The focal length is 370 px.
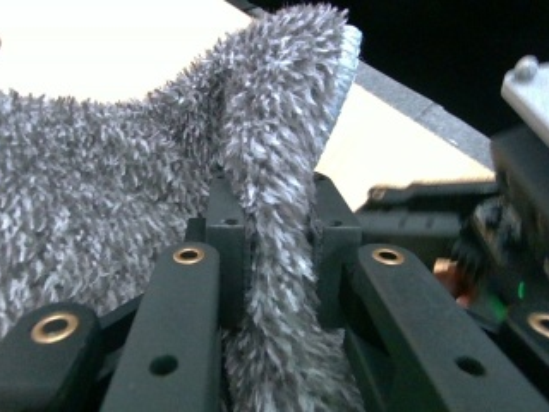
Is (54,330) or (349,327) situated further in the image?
(349,327)

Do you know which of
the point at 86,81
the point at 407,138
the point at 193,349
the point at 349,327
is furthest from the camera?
the point at 407,138

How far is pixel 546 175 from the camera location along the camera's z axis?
0.376ft

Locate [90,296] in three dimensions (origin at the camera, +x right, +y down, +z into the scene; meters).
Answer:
(-0.064, 0.031, 0.124)

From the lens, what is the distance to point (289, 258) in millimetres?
87

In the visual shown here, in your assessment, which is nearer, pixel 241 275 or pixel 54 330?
pixel 54 330

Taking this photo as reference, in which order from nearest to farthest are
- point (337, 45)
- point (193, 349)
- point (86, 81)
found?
point (193, 349), point (337, 45), point (86, 81)

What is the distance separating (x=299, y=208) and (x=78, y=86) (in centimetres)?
28.4

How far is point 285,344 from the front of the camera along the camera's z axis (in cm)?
8.1

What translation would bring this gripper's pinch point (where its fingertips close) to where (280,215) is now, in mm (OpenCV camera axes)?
(6, 7, -17)

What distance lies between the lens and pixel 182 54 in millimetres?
352

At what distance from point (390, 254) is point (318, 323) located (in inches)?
0.91

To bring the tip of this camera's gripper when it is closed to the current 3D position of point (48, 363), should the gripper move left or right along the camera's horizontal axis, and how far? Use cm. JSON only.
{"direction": "left", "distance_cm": 2.8}

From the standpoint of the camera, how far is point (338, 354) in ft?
0.28

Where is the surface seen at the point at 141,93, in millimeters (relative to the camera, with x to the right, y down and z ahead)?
(-114, -96, 308)

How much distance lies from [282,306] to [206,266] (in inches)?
0.82

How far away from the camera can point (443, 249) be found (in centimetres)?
15.5

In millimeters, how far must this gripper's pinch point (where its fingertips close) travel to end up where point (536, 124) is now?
87

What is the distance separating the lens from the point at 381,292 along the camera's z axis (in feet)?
0.22

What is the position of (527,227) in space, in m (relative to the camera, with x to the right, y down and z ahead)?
(0.080, 0.007, 0.125)

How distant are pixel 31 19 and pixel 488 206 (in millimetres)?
403

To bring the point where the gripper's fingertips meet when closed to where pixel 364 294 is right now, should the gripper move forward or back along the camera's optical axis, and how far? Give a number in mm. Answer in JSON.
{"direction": "back", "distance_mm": 34}

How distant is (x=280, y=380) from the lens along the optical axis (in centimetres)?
8.0

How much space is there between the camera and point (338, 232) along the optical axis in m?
0.09

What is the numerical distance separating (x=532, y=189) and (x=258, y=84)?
8.6cm

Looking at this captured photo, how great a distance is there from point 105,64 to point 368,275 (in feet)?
1.08
